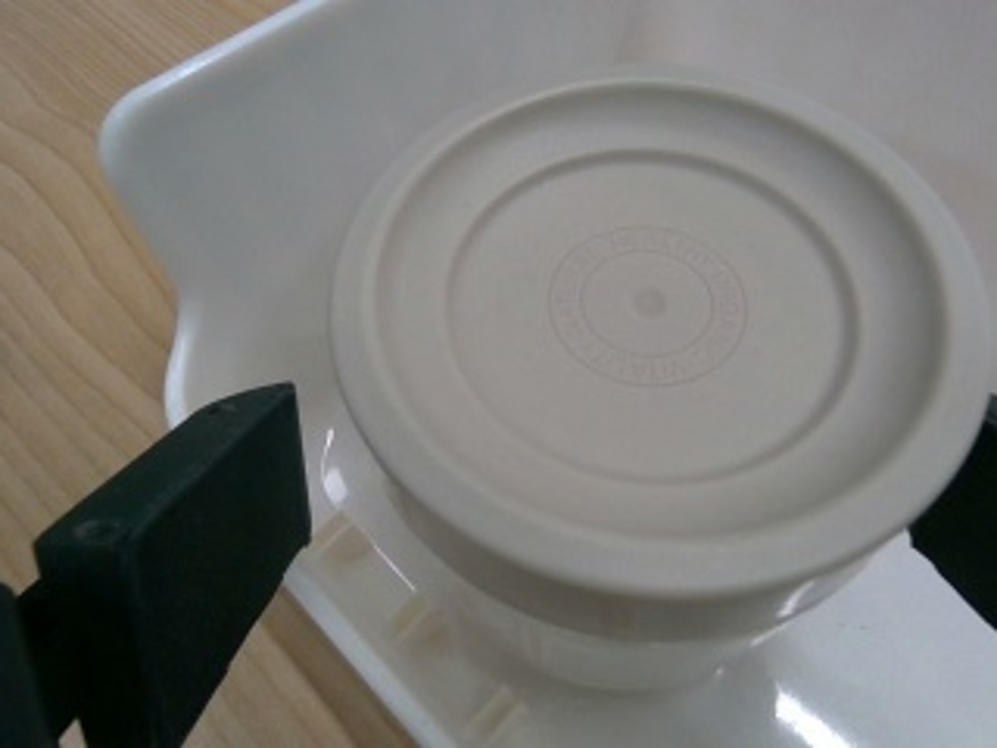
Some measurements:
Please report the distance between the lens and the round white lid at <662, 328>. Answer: ~8.4 cm
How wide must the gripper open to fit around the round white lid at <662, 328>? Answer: ~7.5 cm
